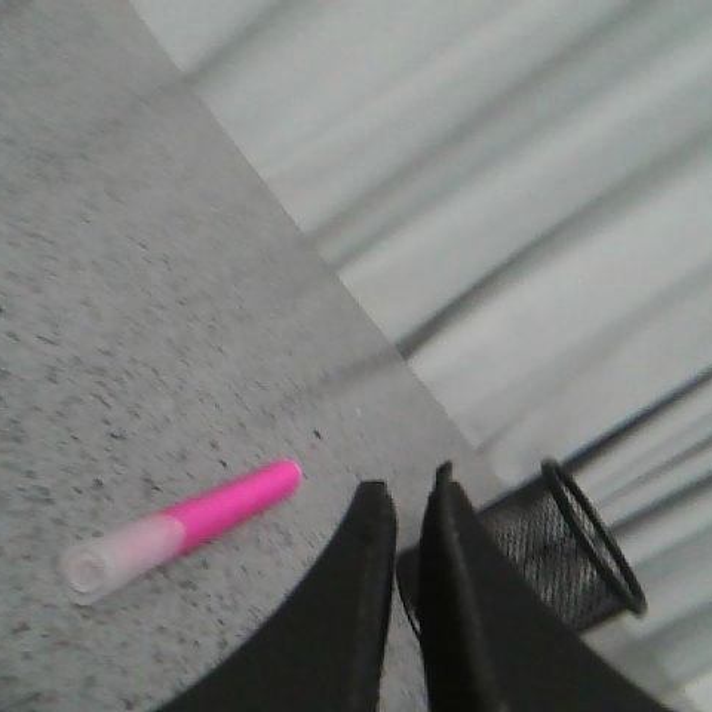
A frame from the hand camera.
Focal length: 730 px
i need the depth for the magenta pen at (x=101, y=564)
In m, please. Just the number.
0.213
Operator question: how far should I jog the arm left/right and up/down to center on the magenta pen (m)? Just the number. Positive means right and down.
(-0.088, +0.067)
